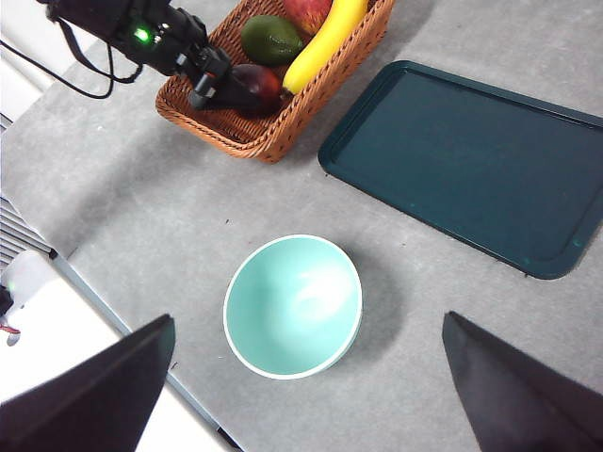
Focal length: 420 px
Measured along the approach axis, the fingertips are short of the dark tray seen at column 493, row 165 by 11.3 in.
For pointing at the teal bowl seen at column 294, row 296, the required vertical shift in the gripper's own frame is down.
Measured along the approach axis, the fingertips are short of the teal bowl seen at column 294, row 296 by 9.8 in.
